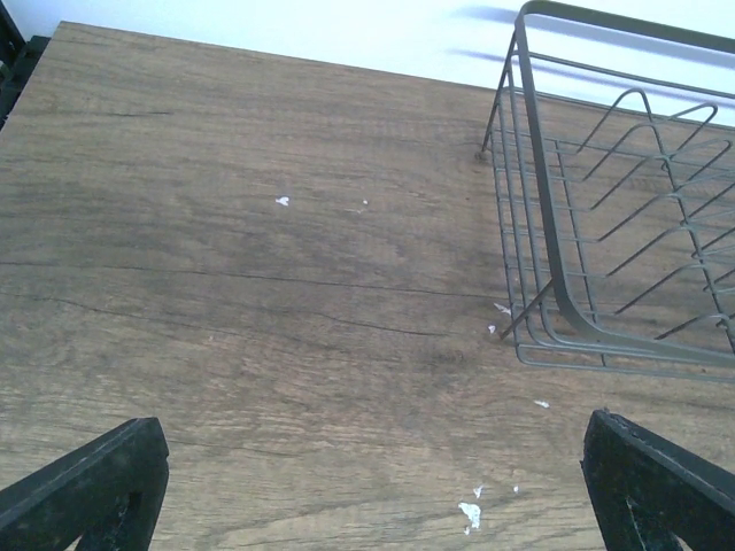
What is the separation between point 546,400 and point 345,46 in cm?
34.0

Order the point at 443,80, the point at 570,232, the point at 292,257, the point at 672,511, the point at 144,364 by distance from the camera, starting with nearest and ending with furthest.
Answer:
the point at 672,511
the point at 144,364
the point at 292,257
the point at 570,232
the point at 443,80

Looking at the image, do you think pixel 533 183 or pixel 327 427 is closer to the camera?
pixel 327 427

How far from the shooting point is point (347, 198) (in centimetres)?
35.4

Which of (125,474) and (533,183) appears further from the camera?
(533,183)

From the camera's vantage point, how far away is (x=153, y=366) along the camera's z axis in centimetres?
27.4

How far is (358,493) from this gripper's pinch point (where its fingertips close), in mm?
190

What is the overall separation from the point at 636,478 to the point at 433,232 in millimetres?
286

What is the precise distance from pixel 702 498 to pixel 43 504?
3.63 inches

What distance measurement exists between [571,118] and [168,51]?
381mm

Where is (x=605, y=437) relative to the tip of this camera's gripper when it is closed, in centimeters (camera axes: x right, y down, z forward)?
(4.4, -0.4, -1.0)

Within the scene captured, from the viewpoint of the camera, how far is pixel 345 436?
27.5 centimetres

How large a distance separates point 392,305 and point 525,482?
14.1 cm

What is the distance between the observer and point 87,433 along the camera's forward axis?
253 mm

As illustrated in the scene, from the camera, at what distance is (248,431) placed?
0.877ft

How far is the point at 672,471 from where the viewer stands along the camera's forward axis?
2.69 inches

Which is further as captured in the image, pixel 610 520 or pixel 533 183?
pixel 533 183

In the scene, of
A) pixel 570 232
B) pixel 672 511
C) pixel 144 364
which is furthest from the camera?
pixel 570 232

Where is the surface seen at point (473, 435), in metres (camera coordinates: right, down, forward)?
(0.065, 0.100, 0.287)

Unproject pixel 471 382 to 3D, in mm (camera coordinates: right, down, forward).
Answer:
(67, 70, 303)

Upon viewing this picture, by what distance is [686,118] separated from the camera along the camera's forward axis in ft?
1.525

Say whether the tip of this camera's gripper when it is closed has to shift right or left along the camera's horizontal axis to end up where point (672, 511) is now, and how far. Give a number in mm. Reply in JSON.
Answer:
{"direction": "right", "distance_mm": 45}

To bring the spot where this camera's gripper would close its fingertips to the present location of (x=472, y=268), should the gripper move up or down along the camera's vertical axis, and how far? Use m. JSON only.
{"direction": "up", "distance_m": 0.043}

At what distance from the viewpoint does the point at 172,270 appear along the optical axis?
0.304 meters

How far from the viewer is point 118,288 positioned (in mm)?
293

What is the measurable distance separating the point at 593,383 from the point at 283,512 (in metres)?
0.224

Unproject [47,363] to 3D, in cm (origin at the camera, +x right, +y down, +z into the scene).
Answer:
(-19.4, 5.0, 26.5)
